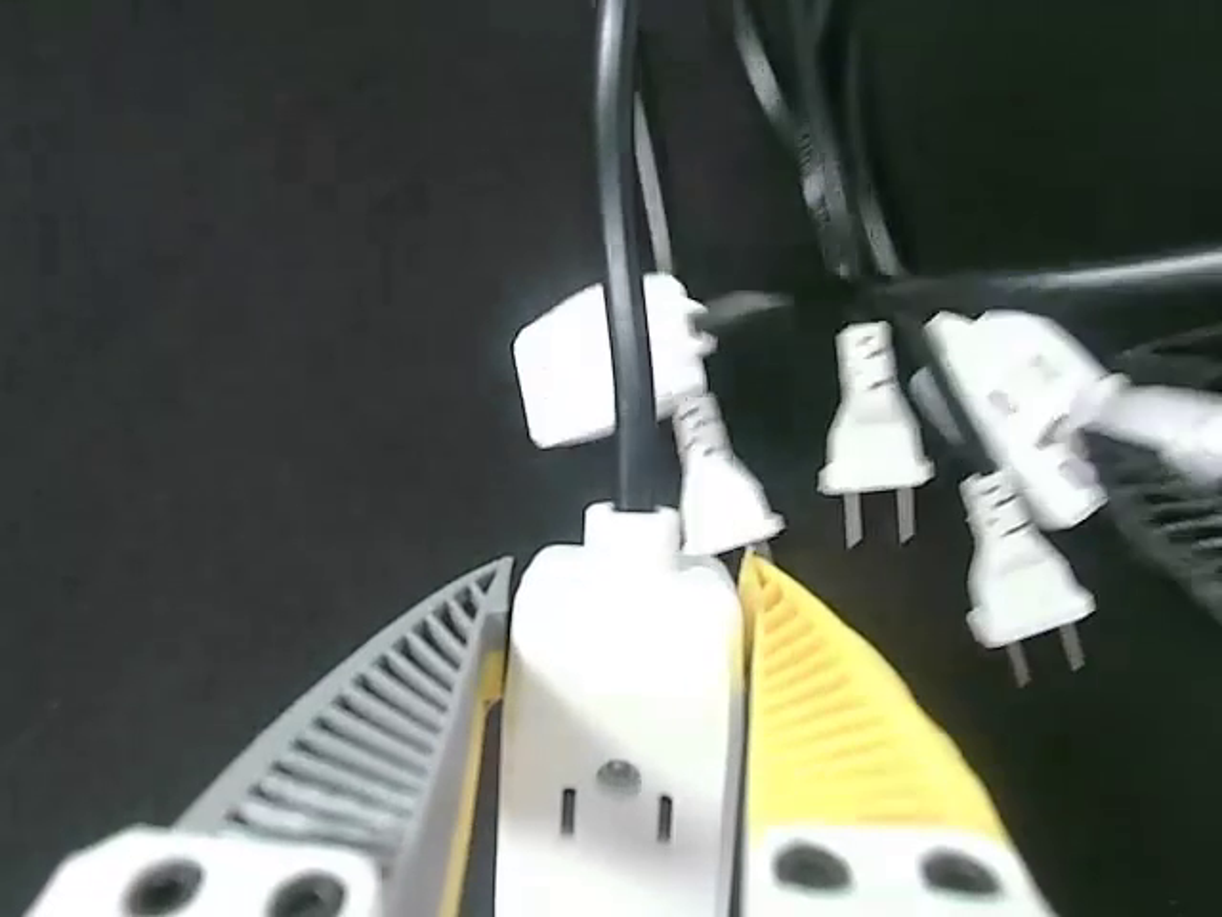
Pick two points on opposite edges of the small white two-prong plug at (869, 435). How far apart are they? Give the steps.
Actual size ≈ 2.0 cm
Endpoints: (829, 435), (919, 435)
Apparent size = 919 - 829 = 90 px
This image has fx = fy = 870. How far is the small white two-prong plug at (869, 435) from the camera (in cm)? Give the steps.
Distance from the camera = focal length · actual size / apparent size = 870 · 2.0 / 90 = 19.3 cm
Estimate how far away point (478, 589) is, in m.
0.116
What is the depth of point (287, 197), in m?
0.241
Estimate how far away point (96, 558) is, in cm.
23.8
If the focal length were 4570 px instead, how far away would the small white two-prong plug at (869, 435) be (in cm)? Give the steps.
Distance from the camera = focal length · actual size / apparent size = 4570 · 2.0 / 90 = 101.6 cm
